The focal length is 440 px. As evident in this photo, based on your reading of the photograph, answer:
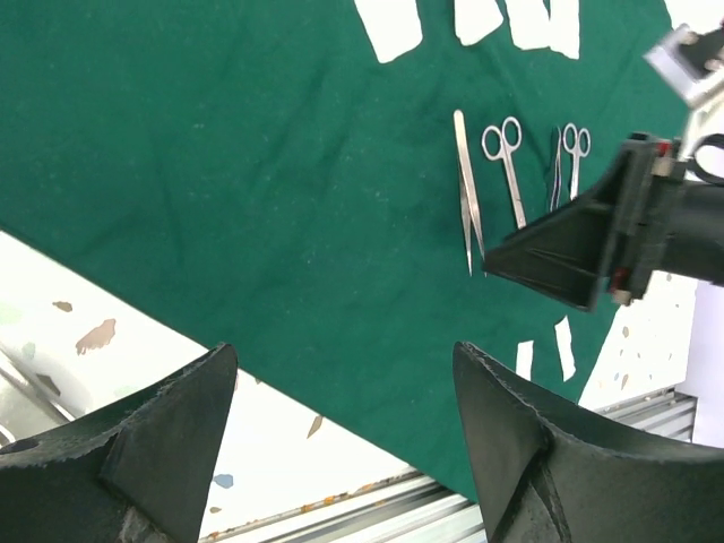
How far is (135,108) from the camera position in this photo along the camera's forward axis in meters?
0.216

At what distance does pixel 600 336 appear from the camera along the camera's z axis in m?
0.514

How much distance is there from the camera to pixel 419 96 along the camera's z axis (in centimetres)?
31.8

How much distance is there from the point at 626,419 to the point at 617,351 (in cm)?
10.9

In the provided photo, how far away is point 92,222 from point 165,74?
8.3 cm

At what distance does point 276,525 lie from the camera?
0.288 metres

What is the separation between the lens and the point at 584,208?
0.258m

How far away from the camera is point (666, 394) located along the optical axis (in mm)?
676

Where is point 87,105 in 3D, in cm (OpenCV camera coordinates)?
(-13.2, -7.9, 20.5)

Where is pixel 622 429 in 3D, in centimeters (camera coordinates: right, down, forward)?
(4.5, 2.8, 7.8)

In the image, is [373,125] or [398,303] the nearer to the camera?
[373,125]

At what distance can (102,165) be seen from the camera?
0.690ft

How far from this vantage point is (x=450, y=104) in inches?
13.28

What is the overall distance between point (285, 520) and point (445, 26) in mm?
369

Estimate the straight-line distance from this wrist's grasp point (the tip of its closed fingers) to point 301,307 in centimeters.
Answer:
13.7

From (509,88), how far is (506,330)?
21.3 centimetres

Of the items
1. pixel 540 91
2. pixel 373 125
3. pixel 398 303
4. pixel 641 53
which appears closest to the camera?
pixel 373 125

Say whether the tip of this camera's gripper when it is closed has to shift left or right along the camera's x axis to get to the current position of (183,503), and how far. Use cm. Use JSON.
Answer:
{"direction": "left", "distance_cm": 3.5}

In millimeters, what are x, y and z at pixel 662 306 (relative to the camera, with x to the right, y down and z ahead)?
(414, 44, 617)

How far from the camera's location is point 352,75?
285mm

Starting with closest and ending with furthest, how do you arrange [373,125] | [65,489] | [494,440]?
[65,489] → [494,440] → [373,125]

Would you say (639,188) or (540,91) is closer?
(639,188)

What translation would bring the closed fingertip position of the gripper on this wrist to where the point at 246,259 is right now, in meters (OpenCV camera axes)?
(-0.064, -0.033, 0.108)

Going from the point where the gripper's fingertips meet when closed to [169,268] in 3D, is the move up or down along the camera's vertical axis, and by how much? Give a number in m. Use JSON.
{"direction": "up", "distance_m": 0.028}

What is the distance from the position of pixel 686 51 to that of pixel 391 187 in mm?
179

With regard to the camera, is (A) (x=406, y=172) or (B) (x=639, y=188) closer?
(B) (x=639, y=188)

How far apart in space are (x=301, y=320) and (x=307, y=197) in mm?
78
